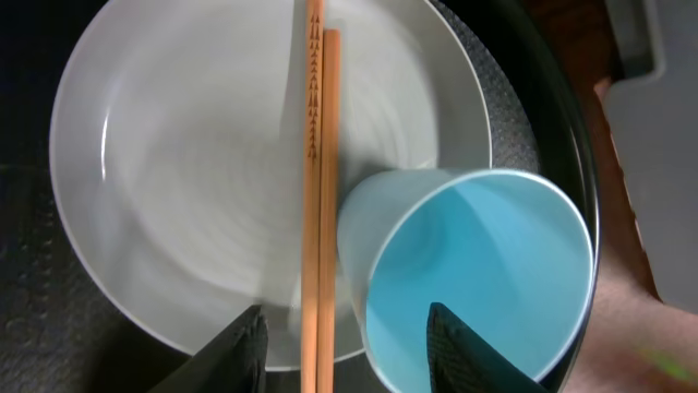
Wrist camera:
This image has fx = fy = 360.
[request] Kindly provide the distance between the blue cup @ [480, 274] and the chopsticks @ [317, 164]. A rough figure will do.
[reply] Around 0.08 m.
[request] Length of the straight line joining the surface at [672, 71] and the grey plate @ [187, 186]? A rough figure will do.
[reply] roughly 0.24 m
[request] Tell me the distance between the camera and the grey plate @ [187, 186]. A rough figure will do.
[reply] 0.16 m or so.
